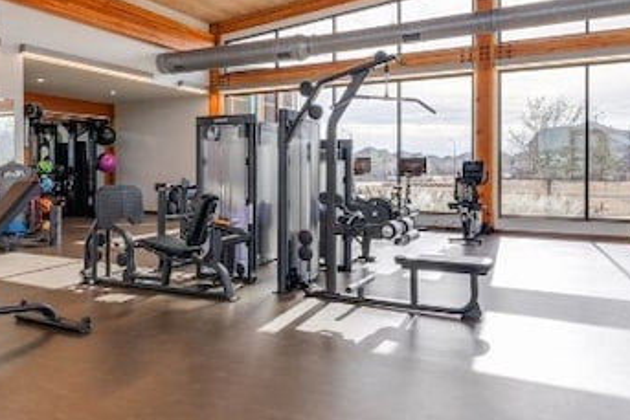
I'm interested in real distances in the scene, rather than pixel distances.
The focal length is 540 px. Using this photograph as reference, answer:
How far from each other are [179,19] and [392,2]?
4.04 m

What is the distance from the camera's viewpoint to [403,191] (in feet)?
31.0

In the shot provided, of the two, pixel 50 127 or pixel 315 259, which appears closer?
pixel 315 259

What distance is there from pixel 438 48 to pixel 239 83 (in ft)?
13.0

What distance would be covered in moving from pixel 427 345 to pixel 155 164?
9.60 m

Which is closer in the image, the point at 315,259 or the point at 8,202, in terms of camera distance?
the point at 8,202

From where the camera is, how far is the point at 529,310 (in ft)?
13.4

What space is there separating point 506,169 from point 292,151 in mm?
5047

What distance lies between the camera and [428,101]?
9.61 meters

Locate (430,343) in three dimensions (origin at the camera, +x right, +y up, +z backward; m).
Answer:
(0.70, -0.80, -3.33)

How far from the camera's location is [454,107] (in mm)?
9302

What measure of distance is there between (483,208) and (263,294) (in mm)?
5164

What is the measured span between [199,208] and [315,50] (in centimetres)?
534

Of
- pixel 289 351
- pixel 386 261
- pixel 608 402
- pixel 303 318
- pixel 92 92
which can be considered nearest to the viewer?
pixel 608 402

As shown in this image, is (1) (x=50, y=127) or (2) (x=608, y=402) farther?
(1) (x=50, y=127)

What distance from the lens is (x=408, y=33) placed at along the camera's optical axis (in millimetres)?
8081

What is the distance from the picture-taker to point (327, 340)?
3410mm

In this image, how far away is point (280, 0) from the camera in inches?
390

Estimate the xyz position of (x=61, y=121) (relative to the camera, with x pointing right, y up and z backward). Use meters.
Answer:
(-5.47, 1.91, -11.46)

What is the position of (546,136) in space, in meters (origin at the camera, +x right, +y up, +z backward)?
(3.64, 1.17, -8.56)

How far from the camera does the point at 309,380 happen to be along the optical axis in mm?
2755

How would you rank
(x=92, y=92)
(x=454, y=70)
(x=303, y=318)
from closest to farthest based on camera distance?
(x=303, y=318) < (x=454, y=70) < (x=92, y=92)

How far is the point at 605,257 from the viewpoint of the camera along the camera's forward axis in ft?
21.0
